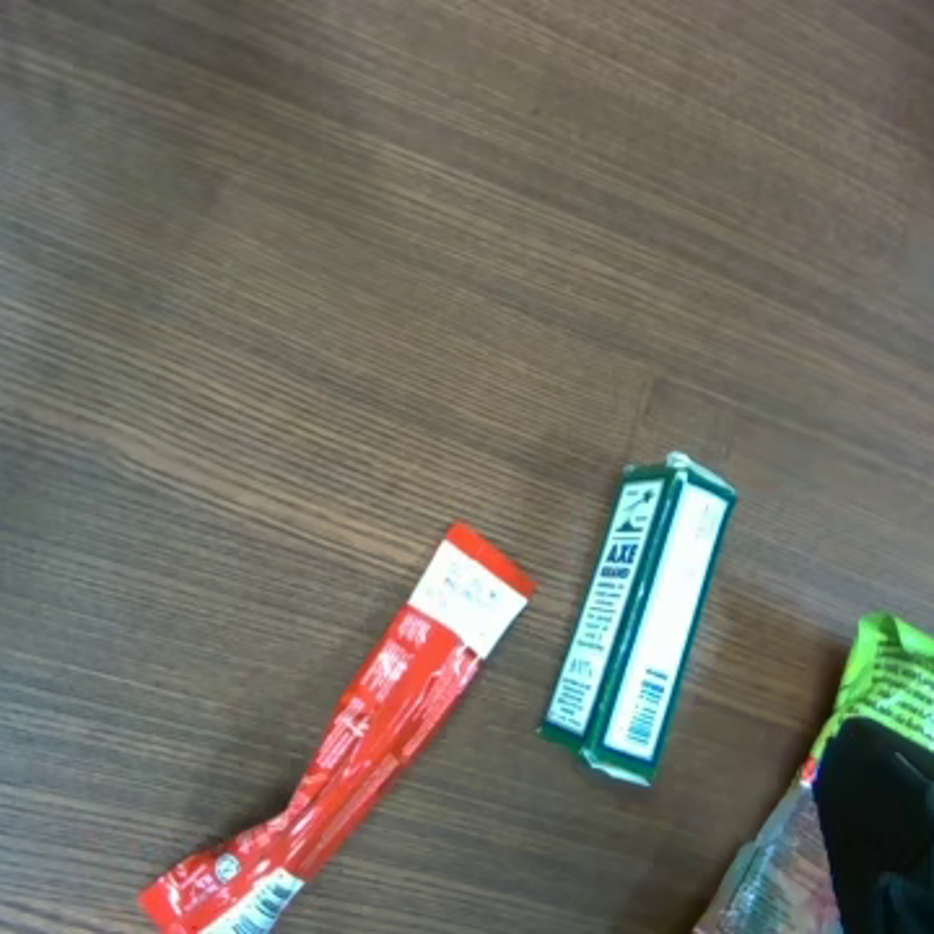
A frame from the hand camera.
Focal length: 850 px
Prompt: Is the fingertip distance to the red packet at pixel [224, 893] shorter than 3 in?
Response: no

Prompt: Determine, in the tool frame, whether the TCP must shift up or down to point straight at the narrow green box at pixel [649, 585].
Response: down

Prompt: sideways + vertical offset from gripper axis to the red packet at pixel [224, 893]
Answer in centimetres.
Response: 5.1 cm left; 14.1 cm down

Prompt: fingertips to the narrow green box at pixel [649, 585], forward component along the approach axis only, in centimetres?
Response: 14.7 cm

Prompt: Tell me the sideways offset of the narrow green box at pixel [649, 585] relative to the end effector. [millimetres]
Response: 75 mm right

